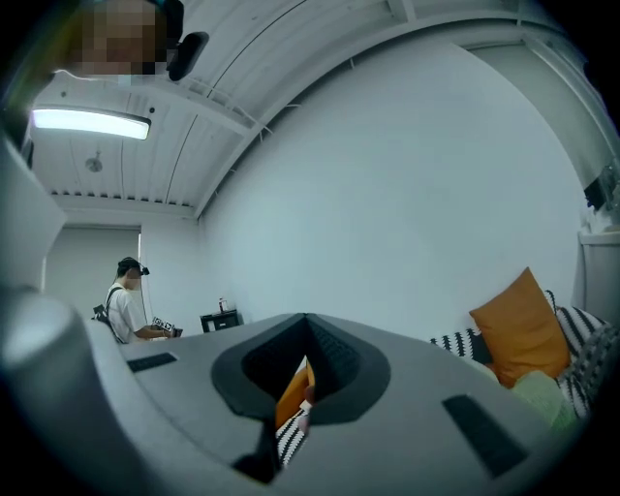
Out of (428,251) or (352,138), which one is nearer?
(428,251)

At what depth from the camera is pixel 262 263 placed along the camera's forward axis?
131.1 centimetres

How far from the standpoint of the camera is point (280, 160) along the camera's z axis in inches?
47.79

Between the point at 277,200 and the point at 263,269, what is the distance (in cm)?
63.7

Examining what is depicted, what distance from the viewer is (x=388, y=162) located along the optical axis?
28.08 inches

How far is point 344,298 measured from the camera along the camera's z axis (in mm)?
859

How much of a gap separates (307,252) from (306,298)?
336 mm

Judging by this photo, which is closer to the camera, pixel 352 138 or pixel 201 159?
pixel 352 138

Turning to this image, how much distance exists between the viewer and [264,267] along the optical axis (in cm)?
129.0

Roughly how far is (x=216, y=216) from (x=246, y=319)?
153.0cm

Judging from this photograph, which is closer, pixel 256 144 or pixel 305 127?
pixel 305 127

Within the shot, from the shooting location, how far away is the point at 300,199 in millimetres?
1070

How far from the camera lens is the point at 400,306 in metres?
0.671

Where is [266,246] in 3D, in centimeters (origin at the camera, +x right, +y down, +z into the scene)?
(-37.1, 2.0, 127.6)

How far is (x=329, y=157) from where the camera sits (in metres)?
0.932

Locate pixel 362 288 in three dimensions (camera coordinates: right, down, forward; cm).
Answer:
(30.9, 25.2, 79.7)

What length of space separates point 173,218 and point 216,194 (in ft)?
3.047

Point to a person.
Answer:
(124, 300)
